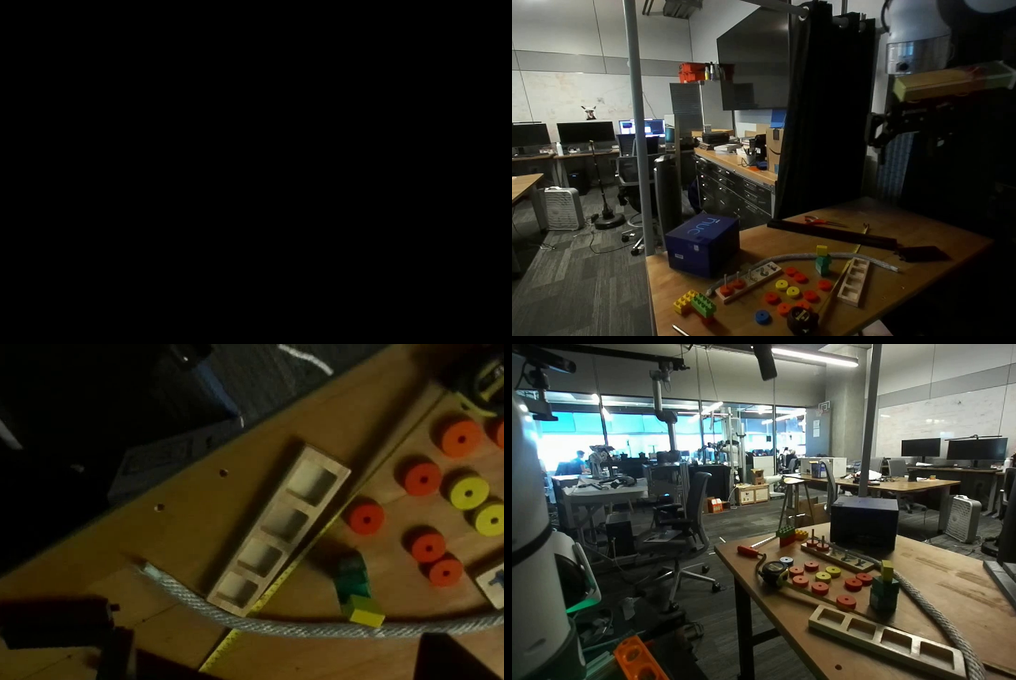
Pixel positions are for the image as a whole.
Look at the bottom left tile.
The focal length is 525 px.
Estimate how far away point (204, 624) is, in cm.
68.0
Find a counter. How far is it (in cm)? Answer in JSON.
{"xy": [184, 541], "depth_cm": 61.5}
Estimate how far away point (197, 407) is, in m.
1.45
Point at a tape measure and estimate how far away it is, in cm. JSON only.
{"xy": [499, 377], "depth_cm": 44.9}
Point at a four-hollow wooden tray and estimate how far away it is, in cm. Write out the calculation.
Pixel: (272, 541)
Edges: (255, 520), (297, 547)
Size in the image = sqrt((297 - 255)^2 + (547 - 520)^2) = 50 px
Real size ≈ 5.7 cm
Distance = focal length * real size / size in the image = 525 * 5.7 / 50 = 59.9 cm
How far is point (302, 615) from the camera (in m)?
0.65
